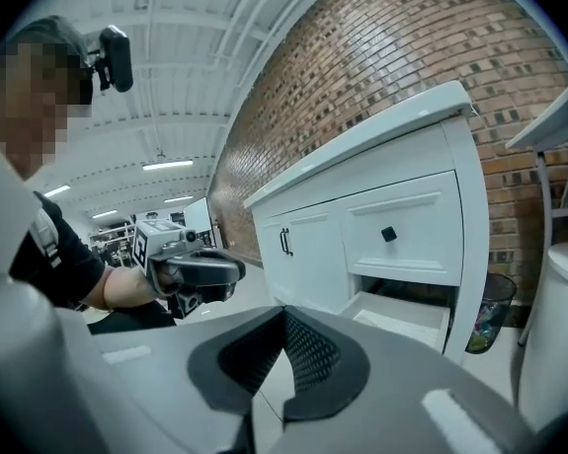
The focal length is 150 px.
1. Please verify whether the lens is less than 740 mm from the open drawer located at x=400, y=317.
Yes
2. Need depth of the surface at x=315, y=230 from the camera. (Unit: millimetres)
508
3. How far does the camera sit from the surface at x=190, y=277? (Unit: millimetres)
163
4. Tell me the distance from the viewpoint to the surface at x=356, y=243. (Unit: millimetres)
381
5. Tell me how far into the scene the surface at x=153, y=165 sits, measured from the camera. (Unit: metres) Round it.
2.54
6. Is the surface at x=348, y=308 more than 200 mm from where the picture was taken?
Yes
